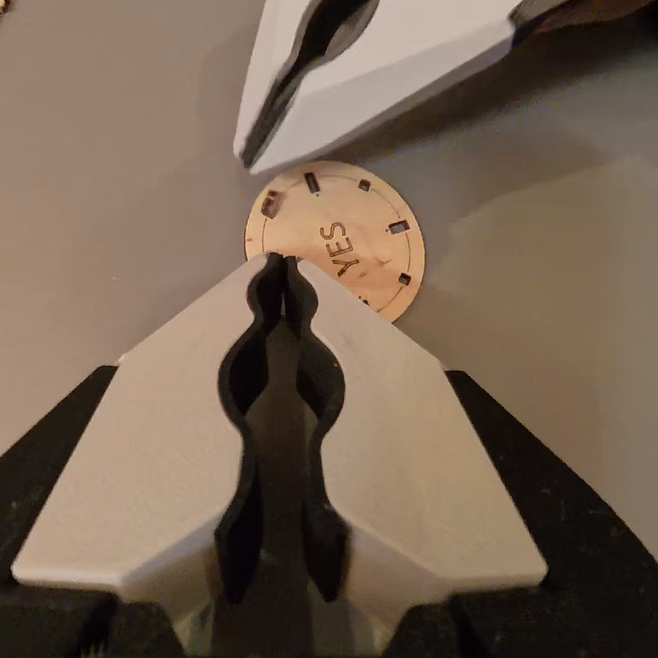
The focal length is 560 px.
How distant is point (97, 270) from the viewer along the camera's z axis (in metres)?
0.14

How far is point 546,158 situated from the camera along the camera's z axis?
0.626ft

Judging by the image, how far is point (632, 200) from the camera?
0.20 meters

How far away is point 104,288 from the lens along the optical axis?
0.14 meters

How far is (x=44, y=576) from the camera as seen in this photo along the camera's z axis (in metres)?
0.06

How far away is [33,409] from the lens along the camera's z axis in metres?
0.13

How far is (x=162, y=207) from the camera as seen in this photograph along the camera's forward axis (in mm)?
149

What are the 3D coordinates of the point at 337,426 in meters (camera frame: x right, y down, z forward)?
(0.001, 0.015, 0.087)

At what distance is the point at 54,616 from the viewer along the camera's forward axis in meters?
0.06

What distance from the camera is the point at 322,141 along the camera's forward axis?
13.0 cm
